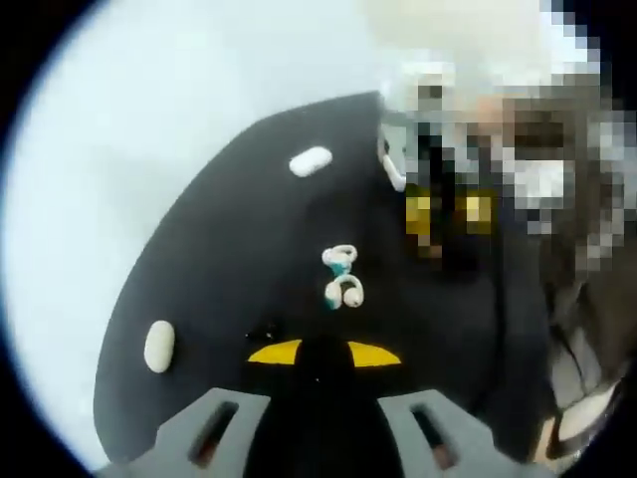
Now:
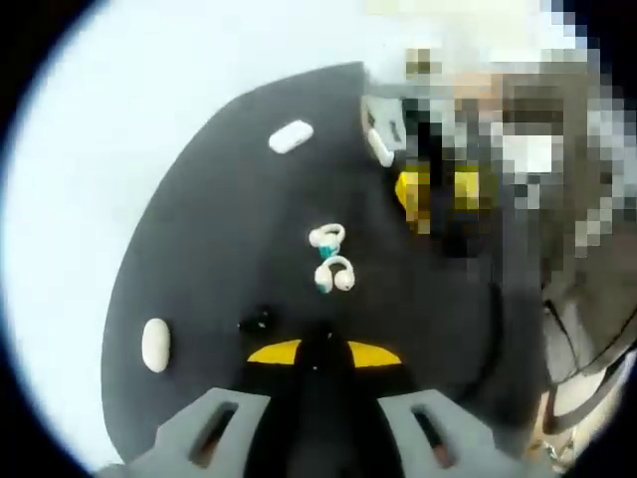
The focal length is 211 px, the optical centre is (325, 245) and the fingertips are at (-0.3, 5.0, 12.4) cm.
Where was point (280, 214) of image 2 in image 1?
[294, 233]
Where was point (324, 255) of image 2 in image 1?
[336, 273]
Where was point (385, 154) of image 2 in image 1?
[398, 179]
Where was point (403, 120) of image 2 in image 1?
[416, 146]
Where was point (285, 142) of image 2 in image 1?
[305, 167]
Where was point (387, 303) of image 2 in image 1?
[394, 320]
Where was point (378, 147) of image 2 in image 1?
[392, 173]
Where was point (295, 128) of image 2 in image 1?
[314, 154]
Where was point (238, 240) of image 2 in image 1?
[251, 254]
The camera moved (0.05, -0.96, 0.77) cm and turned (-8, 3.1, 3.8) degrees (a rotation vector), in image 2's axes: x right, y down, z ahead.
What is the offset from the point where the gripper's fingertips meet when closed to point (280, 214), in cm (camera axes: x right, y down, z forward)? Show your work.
Same point in image 1: (294, 233)
Lens distortion: small
Without the rotation = (294, 233) rotated by (8, -3.1, -3.8) degrees = (280, 205)
Parallax in y = 205 - 214 = -9 px, too small to triangulate
Depth ≈ 20.3 cm
Right of the camera ≈ -4.5 cm
Down from the camera ≈ -3.0 cm
From the fingertips = (right, down, depth) - fingertips = (-4.5, -3.0, 20.3) - (-0.3, 5.0, 12.4) = (-4.2, -8.0, 7.9) cm
Is that point where the fingertips would close? no
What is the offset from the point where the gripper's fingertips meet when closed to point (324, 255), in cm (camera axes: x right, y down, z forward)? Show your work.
Same point in image 1: (336, 273)
Lens distortion: small
Without the rotation = (336, 273) rotated by (8, -3.1, -3.8) degrees = (325, 243)
Parallax in y = 243 - 255 = -12 px
Pixels from centre = 243 - 245 = -2 px
Depth = (focal length · move down - pixels from centre · move ahead) / parallax = (211 · (-0.96) - (-2) · 0.77) / (-12) = (-202.56 - (-1.54)) / (-12) = -201.02 / (-12) = 16.8 cm
Right of the camera = (x - centre x) · depth / focal length = (324 - 325) · 16.8 / 211 = -0.1 cm
Down from the camera = (y - centre y) · depth / focal length = (255 - 245) · 16.8 / 211 = 0.8 cm
From the fingertips = (right, down, depth) - fingertips = (-0.1, 0.8, 16.8) - (-0.3, 5.0, 12.4) = (0.2, -4.2, 4.4) cm
Is that point where the fingertips would close? no
